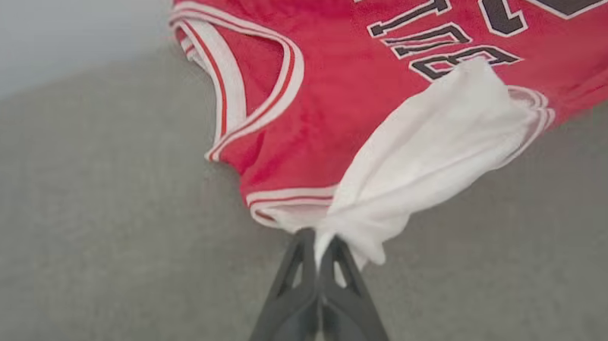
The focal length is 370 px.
(1) Please tell me the depth of the spot at pixel 8,240 as seen from the camera. [centimeters]
Solution: Estimated at 25.9 centimeters.
(2) What is the distance between the camera and the spot at pixel 207,197, in centimeters?
Solution: About 25.3 centimeters from the camera.
(3) Does the spot at pixel 7,292 sit beyond the 60 centimeters mark from the camera? Reply YES or NO.
Solution: NO
(4) I'd like to know which is nearer the camera: the spot at pixel 56,6 or the spot at pixel 242,331.
Solution: The spot at pixel 242,331 is closest.
(5) In this image, is the spot at pixel 244,308 over 17 centimeters away from the camera? Reply YES or NO.
Solution: YES
(6) How far does the spot at pixel 549,183 lie from the point of view of this shot, in centimeters?
Solution: The camera is 22.3 centimeters from the spot at pixel 549,183.
(7) Could you tell me how far apart the spot at pixel 244,308 and the spot at pixel 8,240 really are, in centimeters?
Solution: About 17.9 centimeters apart.
